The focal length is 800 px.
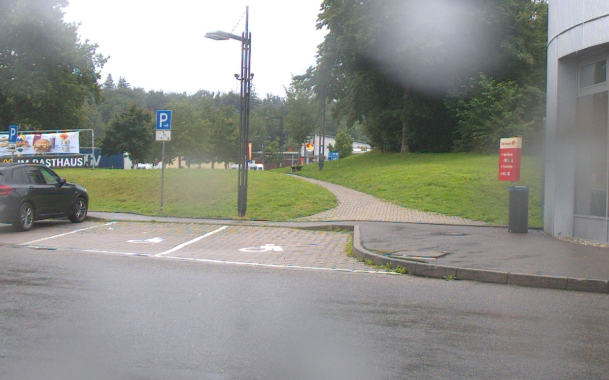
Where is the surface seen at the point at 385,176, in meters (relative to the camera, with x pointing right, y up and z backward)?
(3.47, 0.53, -34.05)

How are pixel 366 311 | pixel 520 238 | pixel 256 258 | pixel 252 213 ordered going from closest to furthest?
pixel 366 311
pixel 256 258
pixel 520 238
pixel 252 213

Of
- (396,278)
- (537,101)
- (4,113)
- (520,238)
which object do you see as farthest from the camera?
(4,113)

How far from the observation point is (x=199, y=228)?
66.8 ft

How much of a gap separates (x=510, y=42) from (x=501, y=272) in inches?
1311

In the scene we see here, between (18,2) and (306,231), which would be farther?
(18,2)

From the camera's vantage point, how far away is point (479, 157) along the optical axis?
3844cm

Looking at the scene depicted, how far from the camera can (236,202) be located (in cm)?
2596

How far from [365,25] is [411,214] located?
25981mm

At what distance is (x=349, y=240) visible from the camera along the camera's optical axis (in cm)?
1691

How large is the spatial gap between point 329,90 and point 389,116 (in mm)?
4923

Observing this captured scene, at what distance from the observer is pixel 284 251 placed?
15242 millimetres

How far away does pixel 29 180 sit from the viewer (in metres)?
19.9

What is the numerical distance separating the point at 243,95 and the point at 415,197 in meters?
7.29

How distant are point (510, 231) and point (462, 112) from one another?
24974 millimetres

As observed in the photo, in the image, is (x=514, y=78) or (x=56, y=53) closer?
(x=514, y=78)

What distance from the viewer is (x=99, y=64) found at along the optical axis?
54598 mm

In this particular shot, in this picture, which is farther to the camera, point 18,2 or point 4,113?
point 4,113

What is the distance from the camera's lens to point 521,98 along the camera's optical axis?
135 feet

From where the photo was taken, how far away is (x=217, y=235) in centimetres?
1841

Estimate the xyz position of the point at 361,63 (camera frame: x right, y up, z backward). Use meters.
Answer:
(3.23, 6.84, -44.86)

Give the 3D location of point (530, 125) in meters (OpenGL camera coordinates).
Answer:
(11.91, 3.22, -41.63)

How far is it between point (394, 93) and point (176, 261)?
36833mm
